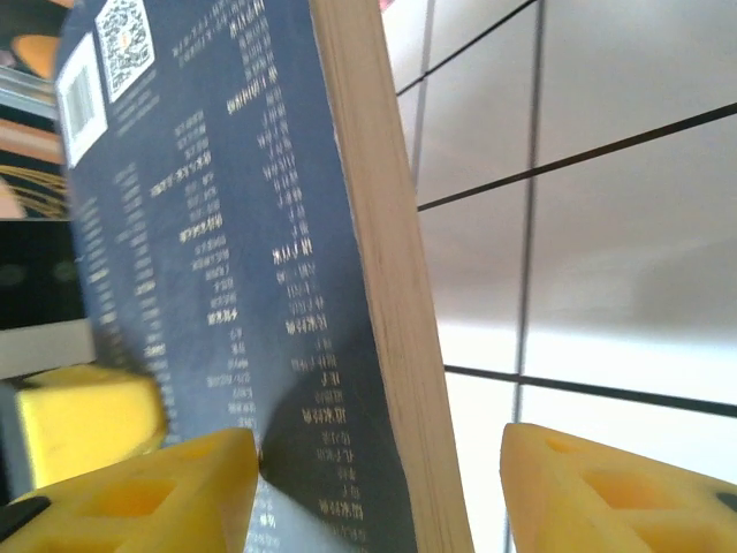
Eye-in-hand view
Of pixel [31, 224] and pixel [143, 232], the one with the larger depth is pixel [31, 224].
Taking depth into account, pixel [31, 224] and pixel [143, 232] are 9.2 centimeters apart.
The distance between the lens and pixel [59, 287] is 18.1 centimeters.
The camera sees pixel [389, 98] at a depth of 7.9 centimeters.
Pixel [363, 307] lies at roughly 7.2 centimeters from the camera.
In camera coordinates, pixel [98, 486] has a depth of 6.8 centimeters.
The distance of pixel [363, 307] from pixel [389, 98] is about 3.7 centimeters.
